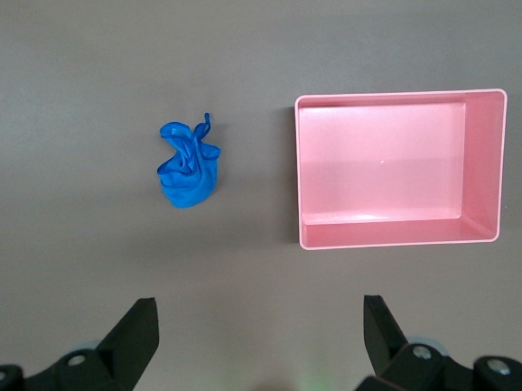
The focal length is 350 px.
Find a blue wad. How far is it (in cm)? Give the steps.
Position in the image: (188, 176)
Endpoints: (178, 122), (199, 202)
Apparent span = sqrt((199 - 178)^2 + (202 - 122)^2) = 83 px
Real span ≈ 14.7 cm
Depth = focal length * real span / apparent span = 350 * 14.7 / 83 = 62.0 cm
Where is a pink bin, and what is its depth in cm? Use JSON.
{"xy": [401, 169], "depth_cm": 63.7}
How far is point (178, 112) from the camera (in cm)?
62.1
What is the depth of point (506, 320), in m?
0.69
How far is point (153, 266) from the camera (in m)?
0.67
